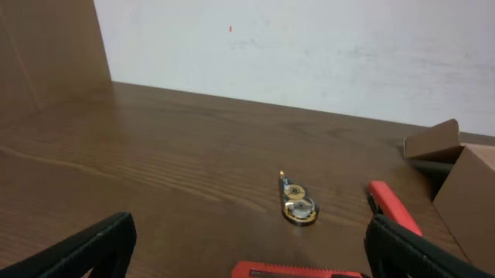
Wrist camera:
1. By how much, and which way, is the box @ x=465, y=198 off to the side of the gripper?
The side offset from the fingertips to the box @ x=465, y=198 works out to 0.257 m right.
2. Teleop check — nudging the hand 0.4 m forward, would it still be short of the box @ x=465, y=198? Answer yes or no.
No.
